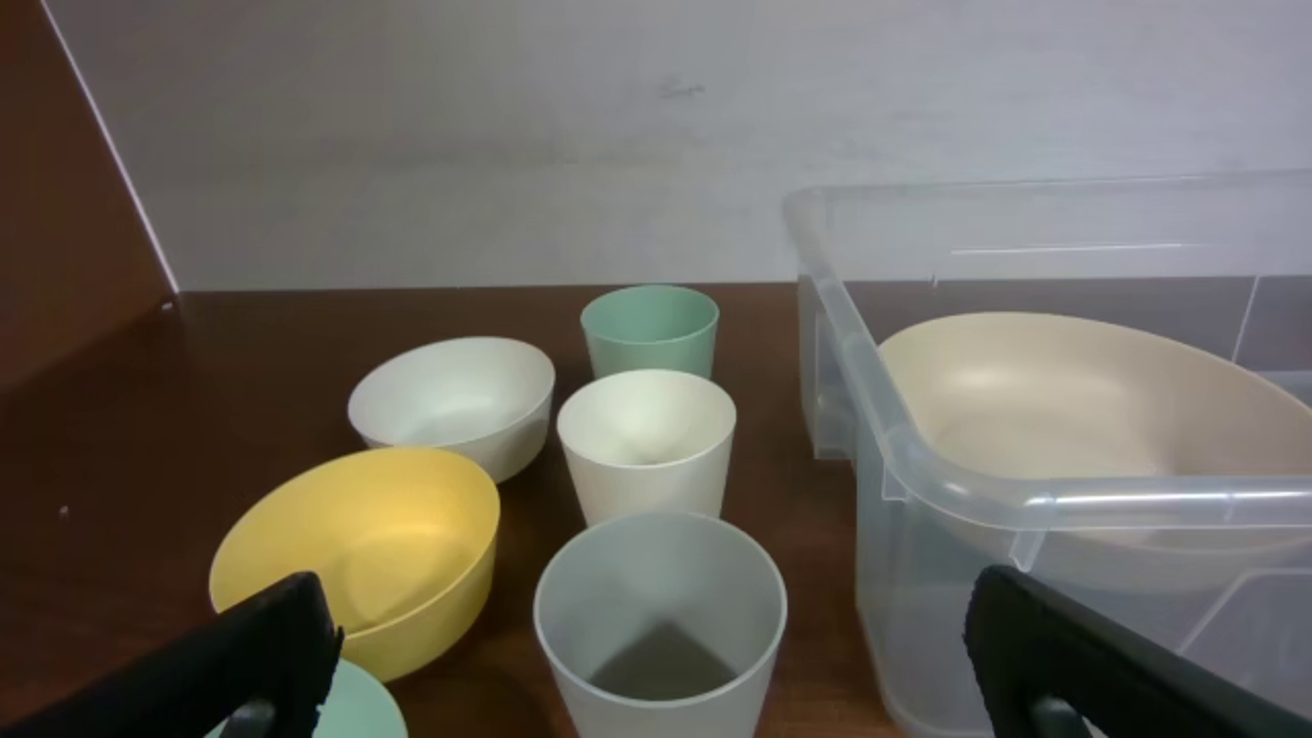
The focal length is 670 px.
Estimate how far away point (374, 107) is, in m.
0.579
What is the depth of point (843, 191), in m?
0.387
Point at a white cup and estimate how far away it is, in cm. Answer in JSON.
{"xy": [644, 423], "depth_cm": 33.1}
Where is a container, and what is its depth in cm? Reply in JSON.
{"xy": [1169, 257], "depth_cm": 39.4}
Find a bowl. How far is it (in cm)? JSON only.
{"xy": [380, 521], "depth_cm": 34.3}
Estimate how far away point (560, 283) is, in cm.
64.5
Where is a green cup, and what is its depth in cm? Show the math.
Location: (648, 324)
Endpoints: (585, 332), (714, 332)
Size in the image = 714 − 585 = 129 px
Actual size ≈ 7.6 cm
Distance from the camera = focal length × actual size ÷ size in the image = 670 × 7.6 ÷ 129 = 39.5 cm
